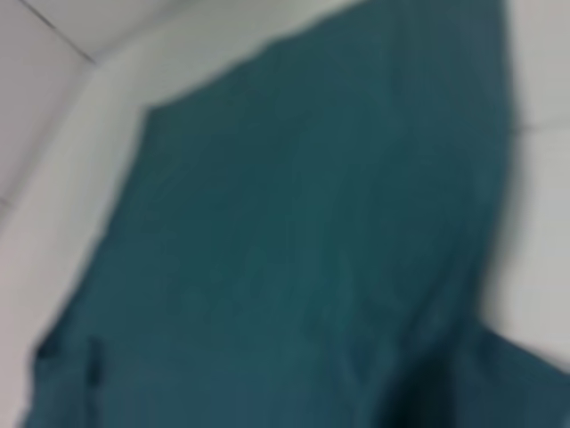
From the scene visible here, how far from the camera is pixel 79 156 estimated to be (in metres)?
1.007

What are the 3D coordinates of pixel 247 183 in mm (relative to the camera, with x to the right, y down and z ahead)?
(-47, -36, 589)

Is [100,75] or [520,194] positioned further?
[100,75]

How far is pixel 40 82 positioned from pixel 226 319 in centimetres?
82.2

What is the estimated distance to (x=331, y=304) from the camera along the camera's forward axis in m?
0.411

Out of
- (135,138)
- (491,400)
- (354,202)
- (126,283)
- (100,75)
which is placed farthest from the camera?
(100,75)

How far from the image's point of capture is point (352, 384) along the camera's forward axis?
362mm

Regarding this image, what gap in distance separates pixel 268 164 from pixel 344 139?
0.325 feet

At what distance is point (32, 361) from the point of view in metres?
0.659

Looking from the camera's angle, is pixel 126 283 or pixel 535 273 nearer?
pixel 535 273

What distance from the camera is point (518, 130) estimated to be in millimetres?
402

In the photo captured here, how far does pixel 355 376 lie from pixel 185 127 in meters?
0.510

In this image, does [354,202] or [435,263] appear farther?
[354,202]

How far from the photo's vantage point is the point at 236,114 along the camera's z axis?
2.286ft

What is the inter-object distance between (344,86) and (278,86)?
0.121 metres

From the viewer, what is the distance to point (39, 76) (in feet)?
3.536

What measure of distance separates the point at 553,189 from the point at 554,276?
65 millimetres

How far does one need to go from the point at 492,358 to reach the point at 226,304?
0.249 metres

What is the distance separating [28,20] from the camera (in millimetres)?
1067

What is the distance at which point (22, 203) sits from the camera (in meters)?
1.010

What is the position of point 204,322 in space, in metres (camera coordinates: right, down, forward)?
(-0.079, 0.098, 0.498)

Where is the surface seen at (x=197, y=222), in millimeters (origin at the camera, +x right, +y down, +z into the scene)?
(-105, 7, 607)

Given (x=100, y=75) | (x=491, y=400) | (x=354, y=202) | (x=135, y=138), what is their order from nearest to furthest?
1. (x=491, y=400)
2. (x=354, y=202)
3. (x=135, y=138)
4. (x=100, y=75)
